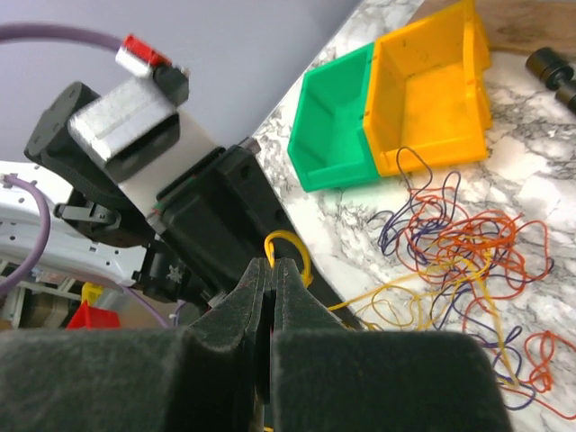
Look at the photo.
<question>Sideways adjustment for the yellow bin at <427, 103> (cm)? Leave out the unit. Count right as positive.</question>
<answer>18.8</answer>
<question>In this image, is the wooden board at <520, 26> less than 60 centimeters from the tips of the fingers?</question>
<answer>Yep</answer>
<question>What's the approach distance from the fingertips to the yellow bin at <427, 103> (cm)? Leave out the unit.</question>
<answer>33.0</answer>
